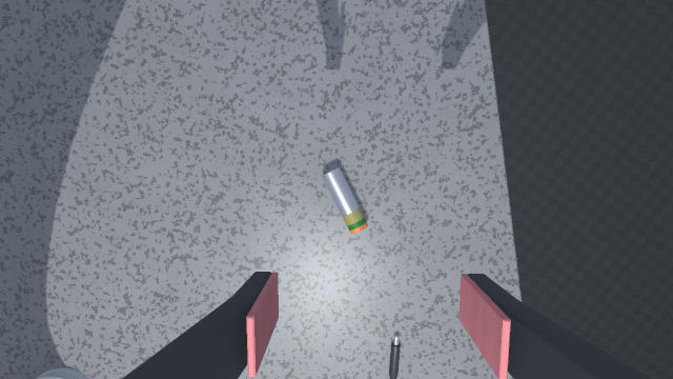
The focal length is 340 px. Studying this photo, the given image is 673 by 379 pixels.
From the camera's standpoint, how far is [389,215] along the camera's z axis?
377 millimetres

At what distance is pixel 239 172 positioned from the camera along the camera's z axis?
376 millimetres

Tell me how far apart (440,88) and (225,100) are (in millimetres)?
230

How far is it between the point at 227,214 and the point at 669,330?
140.9 centimetres

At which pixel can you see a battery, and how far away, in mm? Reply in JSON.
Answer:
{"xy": [345, 200], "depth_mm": 355}

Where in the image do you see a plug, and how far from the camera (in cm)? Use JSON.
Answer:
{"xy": [394, 358], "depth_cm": 38.3}

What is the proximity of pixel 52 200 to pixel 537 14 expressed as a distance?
119.6 cm

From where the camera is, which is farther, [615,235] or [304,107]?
[615,235]

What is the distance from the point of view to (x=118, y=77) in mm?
369

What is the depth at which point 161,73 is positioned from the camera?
367 millimetres

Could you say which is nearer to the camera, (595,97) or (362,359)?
(362,359)

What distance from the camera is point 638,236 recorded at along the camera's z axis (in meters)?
1.038

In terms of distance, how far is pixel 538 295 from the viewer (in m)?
1.065

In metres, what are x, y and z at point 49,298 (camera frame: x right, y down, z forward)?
(-0.334, 0.127, 0.397)

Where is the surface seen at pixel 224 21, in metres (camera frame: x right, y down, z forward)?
(-0.118, -0.177, 0.360)

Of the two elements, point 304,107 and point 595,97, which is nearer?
point 304,107

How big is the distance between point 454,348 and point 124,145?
436mm

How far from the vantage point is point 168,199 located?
381mm

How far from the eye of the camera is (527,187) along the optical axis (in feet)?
3.386
